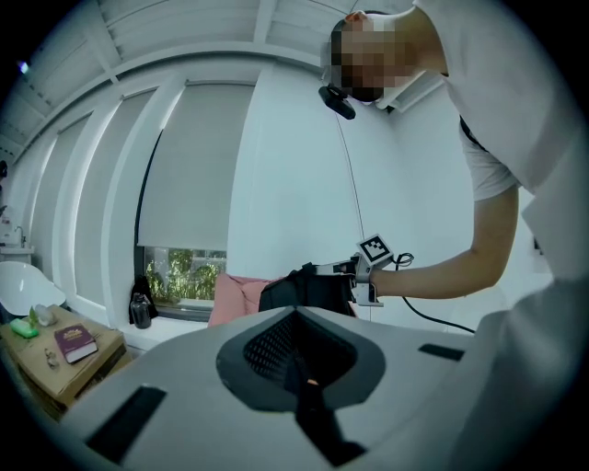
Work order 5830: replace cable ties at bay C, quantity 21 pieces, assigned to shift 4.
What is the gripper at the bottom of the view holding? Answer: Nothing that can be seen.
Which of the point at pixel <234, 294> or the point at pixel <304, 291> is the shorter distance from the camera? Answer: The point at pixel <304, 291>
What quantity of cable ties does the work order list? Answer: 21 pieces
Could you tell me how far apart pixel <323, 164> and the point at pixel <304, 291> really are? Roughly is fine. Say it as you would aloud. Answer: Eighty centimetres
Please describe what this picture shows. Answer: A fisheye view of a bright white room where a person in a white T-shirt leans over a black item beside something pink, with shaded windows behind and a cardboard box with small items on it to the left.
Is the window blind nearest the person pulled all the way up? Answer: No, it's mostly down.
